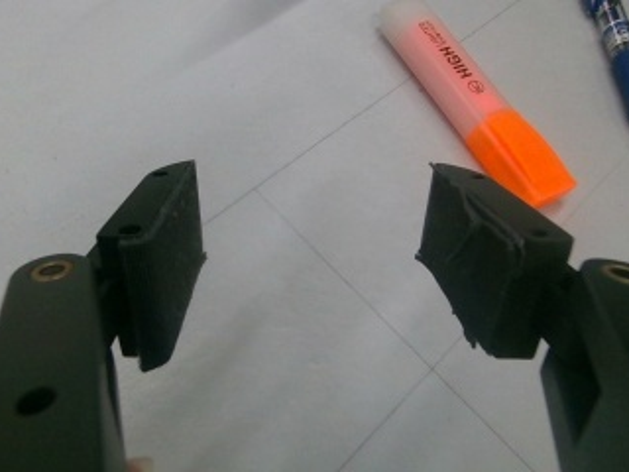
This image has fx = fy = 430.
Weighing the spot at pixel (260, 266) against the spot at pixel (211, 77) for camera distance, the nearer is the spot at pixel (260, 266).
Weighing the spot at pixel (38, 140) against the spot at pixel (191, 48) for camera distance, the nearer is the spot at pixel (38, 140).
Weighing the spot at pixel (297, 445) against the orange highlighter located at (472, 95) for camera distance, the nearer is the spot at pixel (297, 445).
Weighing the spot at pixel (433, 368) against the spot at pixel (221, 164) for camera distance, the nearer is the spot at pixel (433, 368).
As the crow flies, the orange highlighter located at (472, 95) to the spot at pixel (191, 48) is 13.0 cm.
